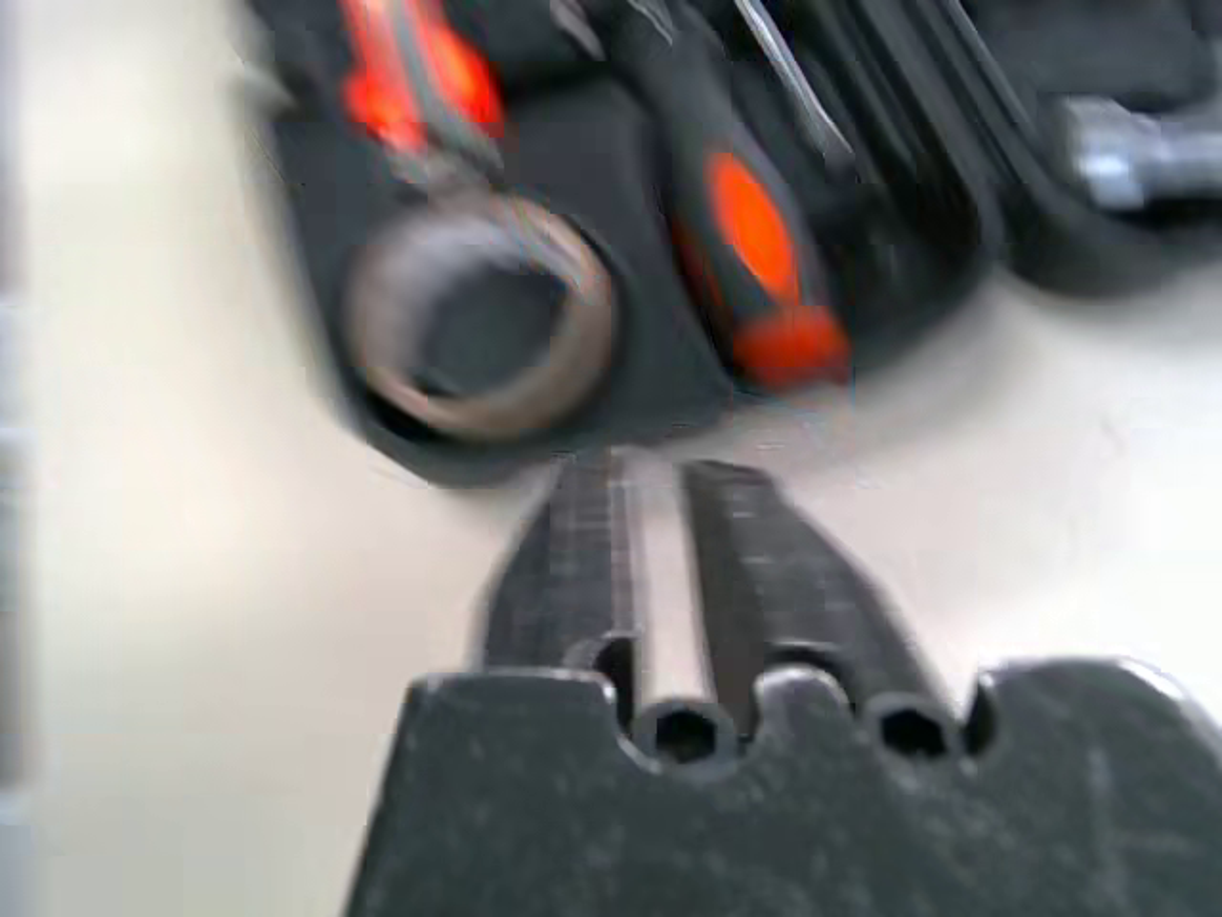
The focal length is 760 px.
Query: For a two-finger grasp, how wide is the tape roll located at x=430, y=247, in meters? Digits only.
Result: 0.056
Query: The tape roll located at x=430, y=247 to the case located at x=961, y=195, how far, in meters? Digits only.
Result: 0.114
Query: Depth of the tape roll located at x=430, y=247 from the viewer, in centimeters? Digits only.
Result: 16.2
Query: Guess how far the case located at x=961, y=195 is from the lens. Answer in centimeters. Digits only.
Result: 16.0
